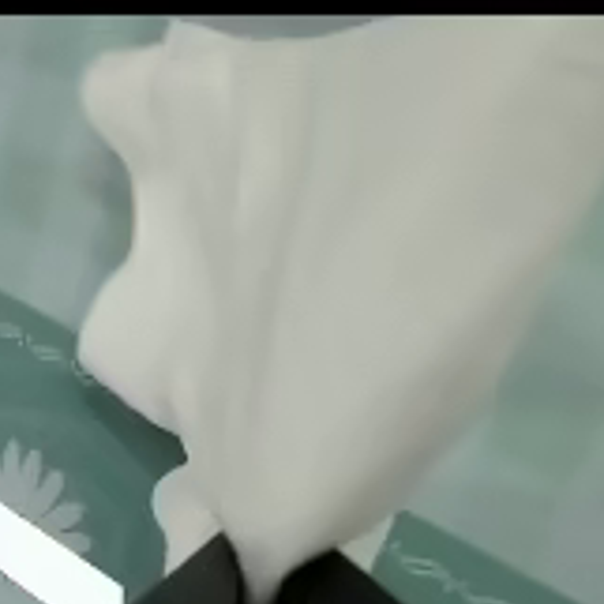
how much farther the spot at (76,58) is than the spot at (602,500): 0.119 m.
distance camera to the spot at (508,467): 0.351 m.
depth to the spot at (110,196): 0.447 m.
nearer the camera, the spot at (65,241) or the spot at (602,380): The spot at (602,380).
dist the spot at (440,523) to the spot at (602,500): 0.067 m.
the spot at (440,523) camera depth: 0.366 m.
